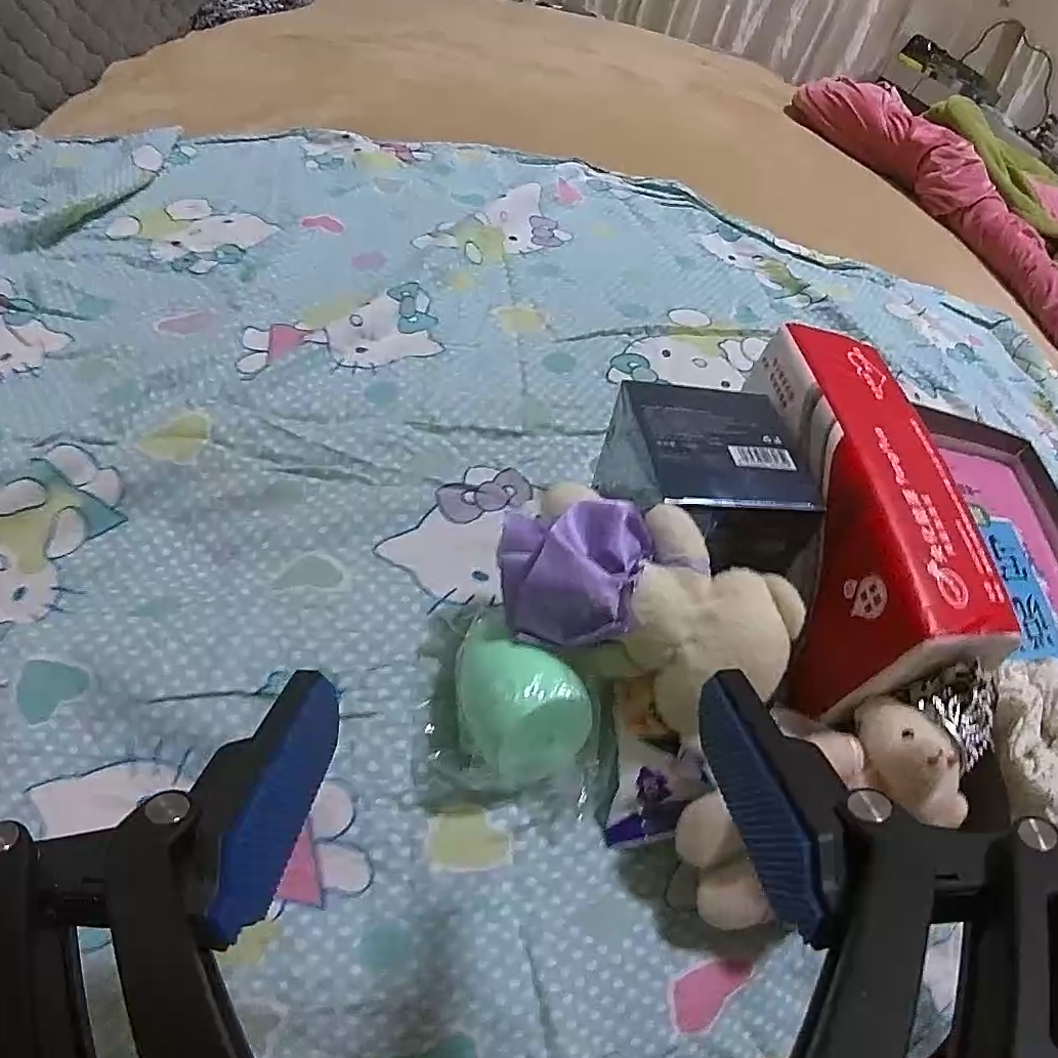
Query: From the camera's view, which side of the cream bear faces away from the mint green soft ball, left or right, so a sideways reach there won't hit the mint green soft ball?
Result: right
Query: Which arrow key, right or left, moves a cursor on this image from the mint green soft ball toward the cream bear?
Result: right
